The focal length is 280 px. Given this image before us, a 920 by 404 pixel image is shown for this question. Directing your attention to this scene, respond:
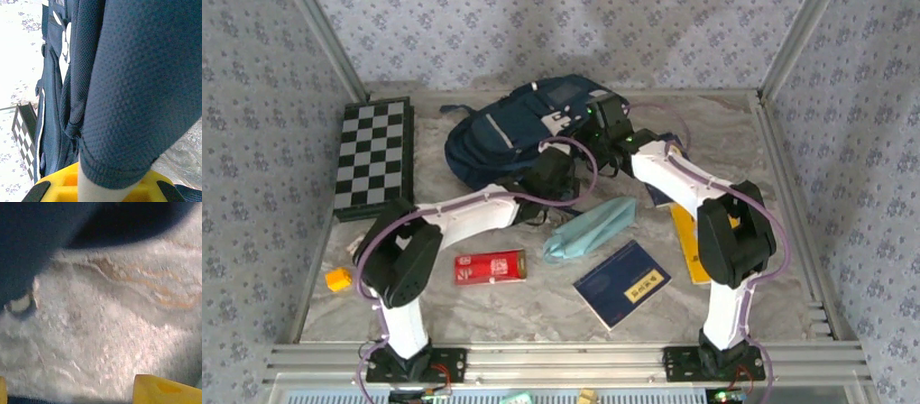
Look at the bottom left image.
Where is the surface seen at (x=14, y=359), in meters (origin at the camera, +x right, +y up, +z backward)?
(-0.057, -0.037, -0.177)

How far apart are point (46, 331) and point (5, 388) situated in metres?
0.095

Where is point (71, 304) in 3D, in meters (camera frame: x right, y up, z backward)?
(-0.021, -0.001, -0.196)

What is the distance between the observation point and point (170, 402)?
0.074 m

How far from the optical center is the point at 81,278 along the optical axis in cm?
20.3

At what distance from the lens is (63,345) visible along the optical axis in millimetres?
188

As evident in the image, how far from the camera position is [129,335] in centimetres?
20.2

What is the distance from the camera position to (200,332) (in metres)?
0.216

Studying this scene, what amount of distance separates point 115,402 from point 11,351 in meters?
0.076

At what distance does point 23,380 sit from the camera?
0.175m

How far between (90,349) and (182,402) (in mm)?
120

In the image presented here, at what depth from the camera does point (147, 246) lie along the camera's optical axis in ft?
0.730

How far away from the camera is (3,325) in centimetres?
18.0

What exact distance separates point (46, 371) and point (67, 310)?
0.142 feet

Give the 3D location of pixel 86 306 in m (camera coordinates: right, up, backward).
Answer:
(-0.011, -0.003, -0.198)

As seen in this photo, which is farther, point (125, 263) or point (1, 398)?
point (125, 263)

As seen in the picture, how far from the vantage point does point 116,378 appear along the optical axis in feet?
0.628

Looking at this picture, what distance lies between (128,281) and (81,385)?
82 mm

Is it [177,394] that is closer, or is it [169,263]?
[177,394]

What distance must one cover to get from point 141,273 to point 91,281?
40 mm
